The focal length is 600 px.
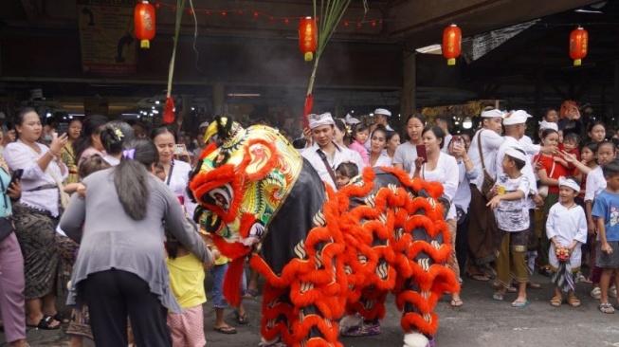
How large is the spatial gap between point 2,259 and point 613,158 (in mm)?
5469

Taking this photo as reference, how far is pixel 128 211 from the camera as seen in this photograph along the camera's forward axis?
2783mm

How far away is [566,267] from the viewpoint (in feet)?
17.8

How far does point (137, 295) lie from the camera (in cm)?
282

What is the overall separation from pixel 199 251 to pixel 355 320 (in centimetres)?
176

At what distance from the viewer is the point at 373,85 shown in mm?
12211

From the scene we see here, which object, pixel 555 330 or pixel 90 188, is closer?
pixel 90 188

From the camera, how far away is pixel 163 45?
10820 mm

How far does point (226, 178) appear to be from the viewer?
10.3 feet

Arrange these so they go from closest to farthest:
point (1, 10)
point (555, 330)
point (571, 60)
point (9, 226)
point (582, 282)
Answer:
point (9, 226) < point (555, 330) < point (582, 282) < point (1, 10) < point (571, 60)

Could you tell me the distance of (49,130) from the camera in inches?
307

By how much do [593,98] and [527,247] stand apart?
9.74 metres

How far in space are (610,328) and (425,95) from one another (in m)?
9.00

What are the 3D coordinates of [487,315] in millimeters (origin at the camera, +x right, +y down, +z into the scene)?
(1551, 1233, 5203)

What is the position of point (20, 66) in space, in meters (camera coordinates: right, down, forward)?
(-4.90, -1.81, 10.12)

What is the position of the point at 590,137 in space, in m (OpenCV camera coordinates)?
(3.51, -0.44, 7.48)

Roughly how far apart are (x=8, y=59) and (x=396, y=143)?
7.17 meters

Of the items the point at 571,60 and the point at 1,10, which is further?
the point at 571,60

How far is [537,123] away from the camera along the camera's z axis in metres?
11.9

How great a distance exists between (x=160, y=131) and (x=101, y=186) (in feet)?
5.19

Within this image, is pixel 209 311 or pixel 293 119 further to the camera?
pixel 293 119

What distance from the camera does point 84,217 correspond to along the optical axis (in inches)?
119

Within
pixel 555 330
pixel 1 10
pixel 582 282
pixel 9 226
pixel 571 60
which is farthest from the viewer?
pixel 571 60
